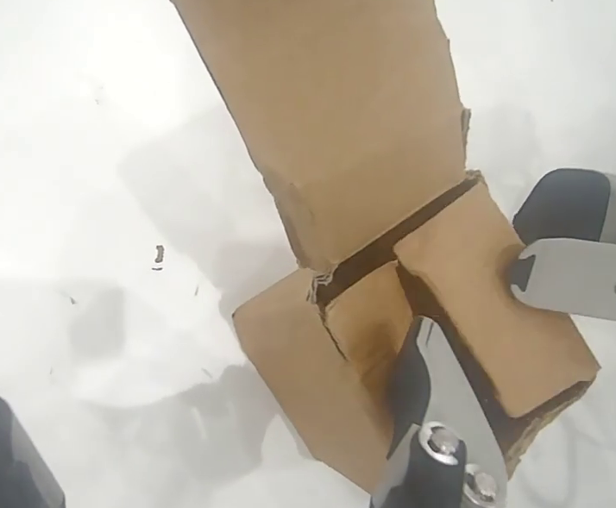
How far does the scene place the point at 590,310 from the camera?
0.461 feet

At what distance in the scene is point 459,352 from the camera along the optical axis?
142mm

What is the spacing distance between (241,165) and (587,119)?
235mm

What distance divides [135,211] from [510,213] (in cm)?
20.6

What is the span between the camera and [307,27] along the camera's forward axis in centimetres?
11.2

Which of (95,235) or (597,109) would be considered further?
(597,109)

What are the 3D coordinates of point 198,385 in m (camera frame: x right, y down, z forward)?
(-0.047, 0.058, 0.174)

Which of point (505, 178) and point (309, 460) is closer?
point (309, 460)

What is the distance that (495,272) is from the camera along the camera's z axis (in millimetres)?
147

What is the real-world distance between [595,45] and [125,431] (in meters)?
0.384

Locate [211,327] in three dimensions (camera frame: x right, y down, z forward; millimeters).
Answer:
(-43, 33, 182)

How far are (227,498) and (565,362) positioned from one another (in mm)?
138

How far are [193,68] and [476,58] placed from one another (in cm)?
17.1

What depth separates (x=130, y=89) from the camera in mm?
191

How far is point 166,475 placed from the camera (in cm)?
16.0

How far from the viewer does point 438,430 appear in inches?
3.47

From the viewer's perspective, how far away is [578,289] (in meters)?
0.140

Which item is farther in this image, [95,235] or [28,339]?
[95,235]

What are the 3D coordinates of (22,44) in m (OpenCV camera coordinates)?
(-0.131, -0.100, 0.175)

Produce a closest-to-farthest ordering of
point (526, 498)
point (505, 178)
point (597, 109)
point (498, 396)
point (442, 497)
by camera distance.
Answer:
point (442, 497)
point (498, 396)
point (526, 498)
point (505, 178)
point (597, 109)

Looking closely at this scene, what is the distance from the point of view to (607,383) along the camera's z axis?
0.269 m

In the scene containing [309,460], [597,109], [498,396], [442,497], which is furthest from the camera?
[597,109]
